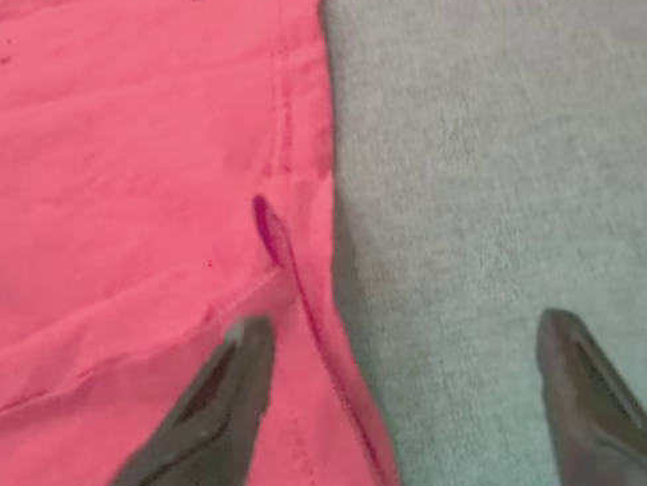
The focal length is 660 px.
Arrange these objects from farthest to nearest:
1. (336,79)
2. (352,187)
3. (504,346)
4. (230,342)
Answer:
(336,79), (352,187), (504,346), (230,342)

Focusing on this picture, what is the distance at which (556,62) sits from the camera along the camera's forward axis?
17.9 centimetres

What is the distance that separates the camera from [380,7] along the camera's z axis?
0.687 ft

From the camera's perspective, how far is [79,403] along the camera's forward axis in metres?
0.158

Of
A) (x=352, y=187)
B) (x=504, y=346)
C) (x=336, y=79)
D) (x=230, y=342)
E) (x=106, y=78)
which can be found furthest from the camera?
(x=106, y=78)

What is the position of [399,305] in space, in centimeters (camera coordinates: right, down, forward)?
(1.8, 1.5, 15.6)

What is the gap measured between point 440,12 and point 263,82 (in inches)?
2.27

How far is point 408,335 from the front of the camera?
5.96 inches

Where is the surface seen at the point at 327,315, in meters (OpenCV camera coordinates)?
(0.001, 0.017, 0.150)

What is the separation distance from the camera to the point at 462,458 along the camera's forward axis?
135 mm

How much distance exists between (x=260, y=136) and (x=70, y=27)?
10.5 centimetres

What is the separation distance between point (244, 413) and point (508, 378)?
0.072 metres

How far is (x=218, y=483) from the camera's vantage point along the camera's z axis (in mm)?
83

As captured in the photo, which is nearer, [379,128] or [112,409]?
[112,409]

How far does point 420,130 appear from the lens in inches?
7.06

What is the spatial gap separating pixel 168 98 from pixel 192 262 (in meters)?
0.065

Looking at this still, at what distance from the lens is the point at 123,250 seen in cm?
18.3

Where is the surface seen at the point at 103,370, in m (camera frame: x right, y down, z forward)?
(-0.051, 0.030, 0.157)

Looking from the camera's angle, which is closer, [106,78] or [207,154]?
[207,154]

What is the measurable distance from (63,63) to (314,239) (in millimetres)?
129

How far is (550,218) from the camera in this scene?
0.156 m

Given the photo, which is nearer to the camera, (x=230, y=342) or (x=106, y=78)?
(x=230, y=342)

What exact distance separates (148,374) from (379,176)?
0.075 metres
